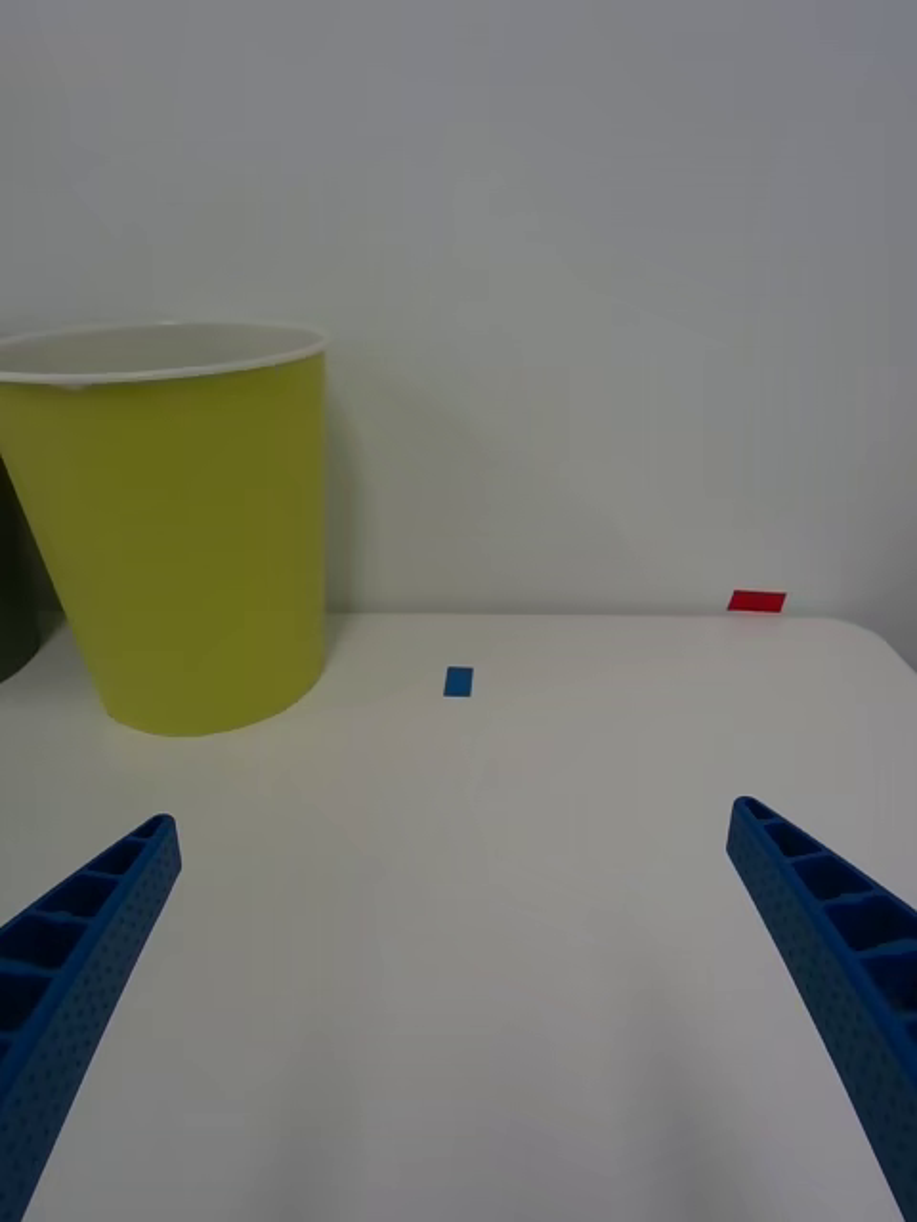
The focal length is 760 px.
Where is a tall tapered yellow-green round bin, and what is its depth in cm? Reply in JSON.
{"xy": [176, 510], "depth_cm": 39.4}
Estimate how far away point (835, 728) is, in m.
0.454
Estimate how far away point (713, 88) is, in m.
0.420
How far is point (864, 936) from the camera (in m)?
0.115
